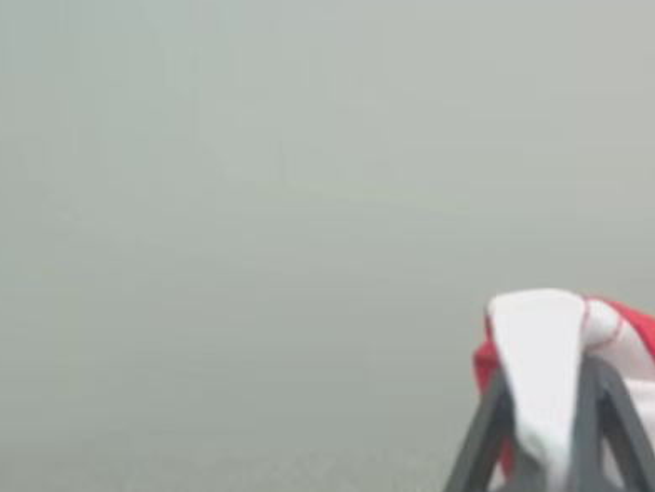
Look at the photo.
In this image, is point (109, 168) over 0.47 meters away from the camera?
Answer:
Yes.
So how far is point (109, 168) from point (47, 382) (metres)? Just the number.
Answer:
0.202
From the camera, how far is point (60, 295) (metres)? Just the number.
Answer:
0.744
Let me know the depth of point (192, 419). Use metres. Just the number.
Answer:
0.765
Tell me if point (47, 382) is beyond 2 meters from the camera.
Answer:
No.
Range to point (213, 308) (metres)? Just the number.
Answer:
0.725
